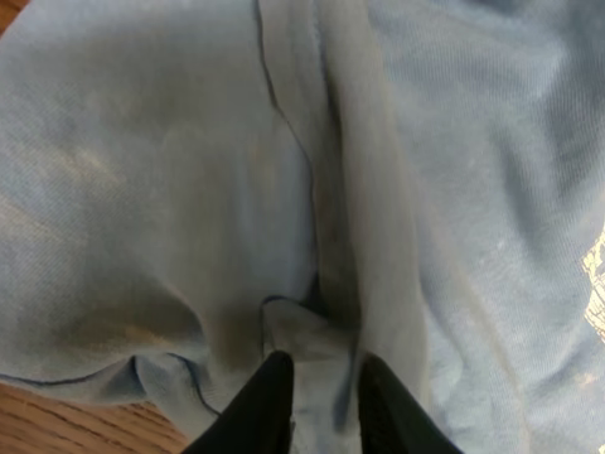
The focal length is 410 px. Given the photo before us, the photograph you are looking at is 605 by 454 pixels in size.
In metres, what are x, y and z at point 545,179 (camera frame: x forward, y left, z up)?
(0.119, -0.074, 0.014)

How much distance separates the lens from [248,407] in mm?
67

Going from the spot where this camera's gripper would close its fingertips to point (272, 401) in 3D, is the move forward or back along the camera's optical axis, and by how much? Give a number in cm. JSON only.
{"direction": "back", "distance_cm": 2.2}

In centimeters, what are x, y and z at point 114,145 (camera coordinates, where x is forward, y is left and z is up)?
(11.6, 5.2, 2.2)

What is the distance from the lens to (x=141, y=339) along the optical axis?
0.386ft

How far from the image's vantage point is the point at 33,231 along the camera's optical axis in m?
0.116

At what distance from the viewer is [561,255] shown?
0.124 m

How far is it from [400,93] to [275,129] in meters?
0.038

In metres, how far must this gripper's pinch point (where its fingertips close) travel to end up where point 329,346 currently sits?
0.020

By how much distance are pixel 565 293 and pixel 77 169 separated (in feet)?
0.499

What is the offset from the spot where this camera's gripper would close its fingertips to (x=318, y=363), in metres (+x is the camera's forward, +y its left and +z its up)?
(0.020, 0.001, -0.004)

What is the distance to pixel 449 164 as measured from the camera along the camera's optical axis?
0.124m

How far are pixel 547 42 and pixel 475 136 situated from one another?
3.2 centimetres

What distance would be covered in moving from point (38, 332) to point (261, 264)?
0.209ft

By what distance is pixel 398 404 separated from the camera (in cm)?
6.7

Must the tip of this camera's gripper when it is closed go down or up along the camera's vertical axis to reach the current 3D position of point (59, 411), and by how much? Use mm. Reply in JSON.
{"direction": "down", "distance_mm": 22}

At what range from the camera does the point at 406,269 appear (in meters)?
0.121

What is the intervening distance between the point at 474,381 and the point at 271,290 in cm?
7.4

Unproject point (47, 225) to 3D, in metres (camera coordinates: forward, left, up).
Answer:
(0.117, 0.070, 0.001)

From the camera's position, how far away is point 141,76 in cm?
11.3

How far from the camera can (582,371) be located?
0.443 feet

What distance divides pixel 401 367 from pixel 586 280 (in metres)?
0.068
